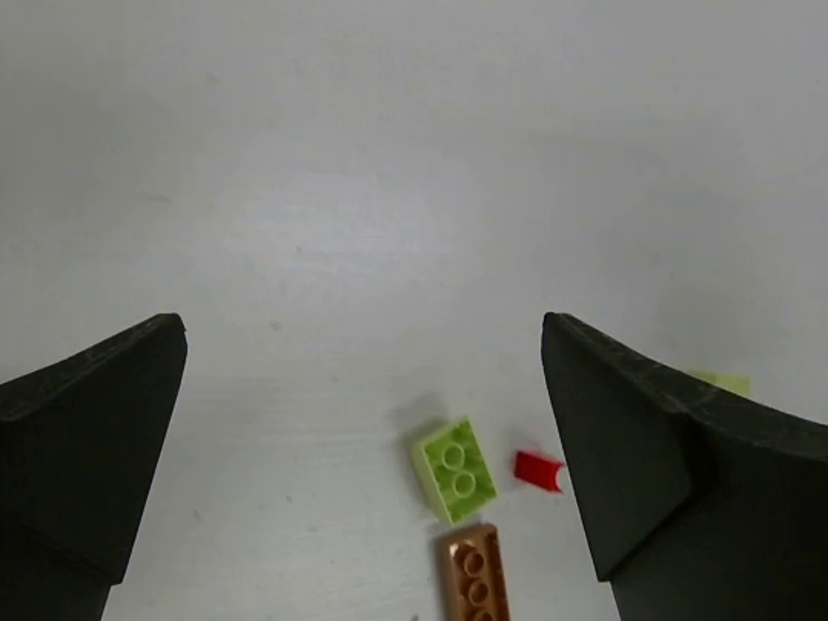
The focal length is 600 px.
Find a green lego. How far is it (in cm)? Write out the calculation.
Location: (447, 458)
Opposite edges: (436, 431), (471, 515)
Size in pixels = sqrt((471 - 436)^2 + (515 - 431)^2) = 91 px
True size: about 4.6 cm
Distance = focal length * true size / size in pixels = 600 * 4.6 / 91 = 30.3 cm
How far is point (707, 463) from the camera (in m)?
0.075
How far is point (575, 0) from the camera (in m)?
0.393
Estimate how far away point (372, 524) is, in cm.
31.0
